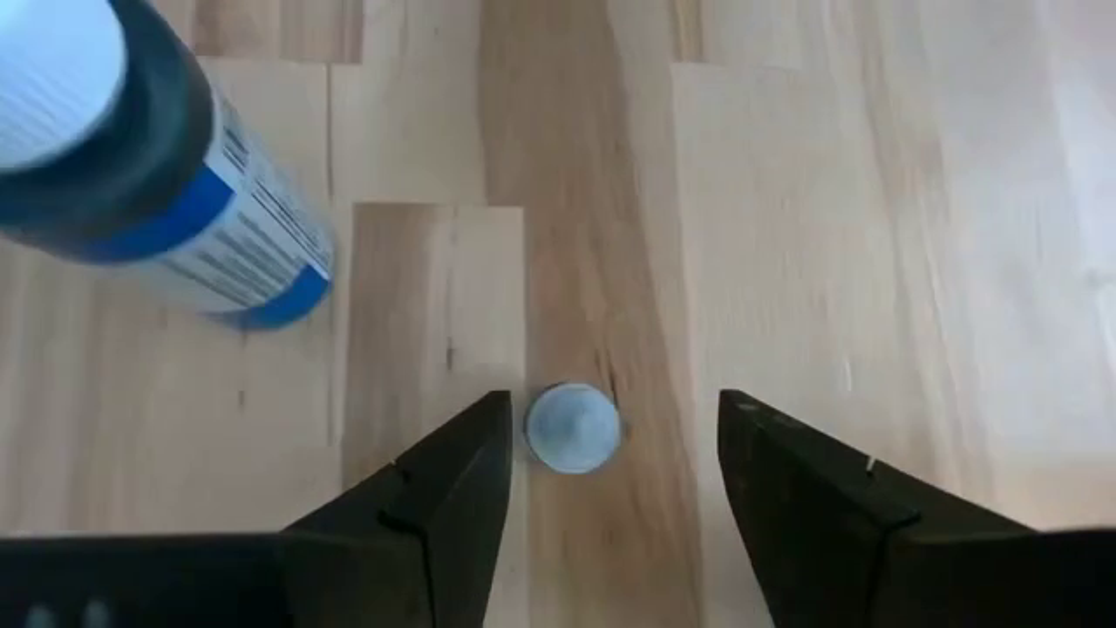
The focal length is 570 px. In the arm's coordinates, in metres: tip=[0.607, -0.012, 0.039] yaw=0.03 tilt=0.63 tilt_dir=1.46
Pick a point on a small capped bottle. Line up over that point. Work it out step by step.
Small capped bottle: at (572, 426)
Going straight down, the gripper lands at: (598, 421)
Gap right in the image ≈ -0.006 m
Gap up in the image ≈ -0.002 m
Image right, in the arm's axes = (cos(yaw), sin(yaw)) = (cos(0.03), sin(0.03)) = (1.000, 0.030)
Image up, in the arm's axes = (-sin(yaw), cos(yaw)) = (-0.030, 1.000)
Move = gap right * image right + gap up * image up = -0.006 * (1.000, 0.030) + (-0.002) * (-0.030, 1.000) = (-0.006, -0.002) m
New position = tip + move = (0.607, -0.012) + (-0.006, -0.002) = (0.601, -0.014) m
Distance to move = sqrt((-0.006)^2 + (-0.002)^2) = 0.006 m
Already lined up (within 0.02 m)? 0.006 < 0.02, so yes
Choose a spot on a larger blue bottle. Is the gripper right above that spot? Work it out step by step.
Larger blue bottle: at (166, 175)
Going straight down, the gripper lands at: (598, 421)
Gap right in the image ≈ -0.064 m
Gap up in the image ≈ 0.024 m
Image right, in the arm's axes = (cos(yaw), sin(yaw)) = (cos(0.03), sin(0.03)) = (1.000, 0.030)
Image up, in the arm's axes = (-sin(yaw), cos(yaw)) = (-0.030, 1.000)
Move = gap right * image right + gap up * image up = -0.064 * (1.000, 0.030) + 0.024 * (-0.030, 1.000) = (-0.065, 0.022) m
New position = tip + move = (0.607, -0.012) + (-0.065, 0.022) = (0.542, 0.010) m
Distance to move = sqrt((-0.065)^2 + 0.022^2) = 0.069 m
Lined up (within 0.02 m)? 0.069 >= 0.02, so no
